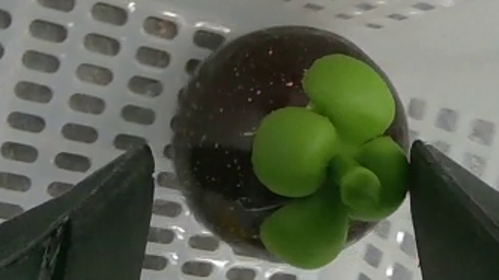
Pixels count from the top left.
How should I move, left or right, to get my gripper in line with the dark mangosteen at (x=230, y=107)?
Left.
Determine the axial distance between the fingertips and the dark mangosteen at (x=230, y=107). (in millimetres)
7 millimetres.
